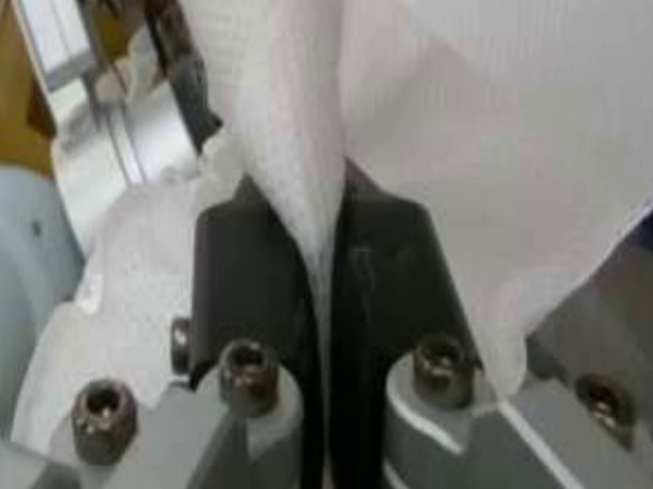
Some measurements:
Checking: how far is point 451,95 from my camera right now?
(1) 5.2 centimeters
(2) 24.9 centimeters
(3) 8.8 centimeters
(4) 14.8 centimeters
4
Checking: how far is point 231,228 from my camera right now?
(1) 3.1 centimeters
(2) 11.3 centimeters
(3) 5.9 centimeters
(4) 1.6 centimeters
2
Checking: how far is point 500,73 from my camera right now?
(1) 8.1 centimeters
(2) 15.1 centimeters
2
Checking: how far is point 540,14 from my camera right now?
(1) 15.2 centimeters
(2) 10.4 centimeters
1
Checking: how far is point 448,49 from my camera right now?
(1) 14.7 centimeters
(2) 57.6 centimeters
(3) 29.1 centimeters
1
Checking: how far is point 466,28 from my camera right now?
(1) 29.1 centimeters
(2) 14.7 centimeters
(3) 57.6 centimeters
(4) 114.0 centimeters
2
